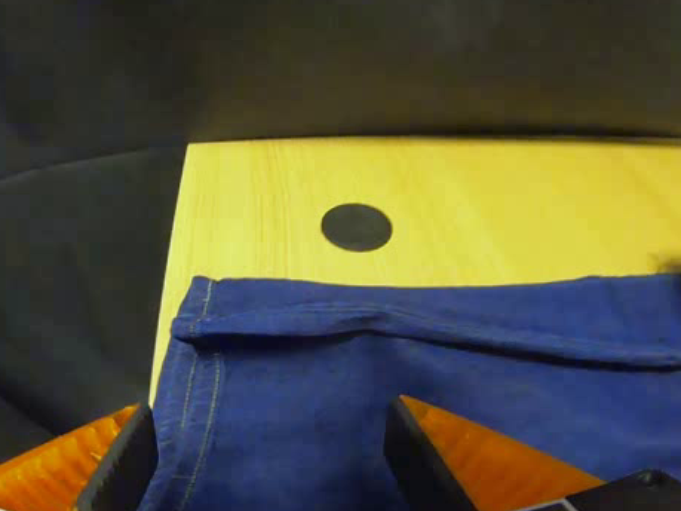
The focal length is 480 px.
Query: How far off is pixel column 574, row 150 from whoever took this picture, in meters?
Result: 0.467 meters from the camera.
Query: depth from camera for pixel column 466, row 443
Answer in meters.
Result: It's roughly 0.120 meters from the lens.
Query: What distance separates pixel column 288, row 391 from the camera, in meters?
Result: That's 0.242 meters.
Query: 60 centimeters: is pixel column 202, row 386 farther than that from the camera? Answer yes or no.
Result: no
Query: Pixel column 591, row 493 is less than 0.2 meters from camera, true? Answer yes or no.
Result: yes
